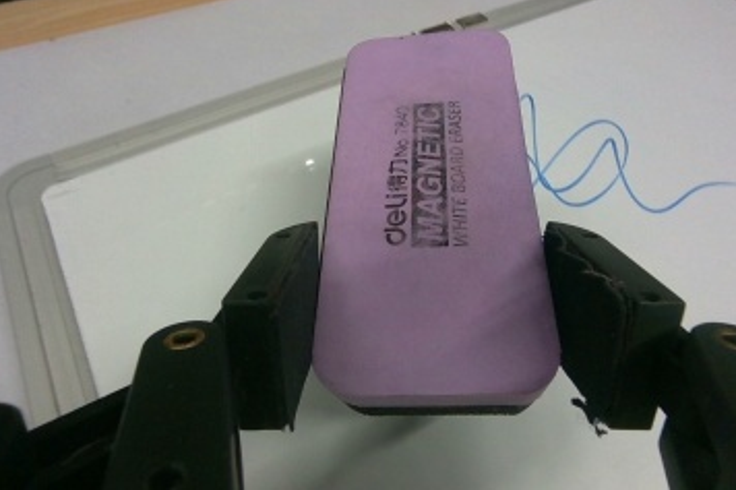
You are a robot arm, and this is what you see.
width of the purple whiteboard eraser at <439, 342> (mm):
48
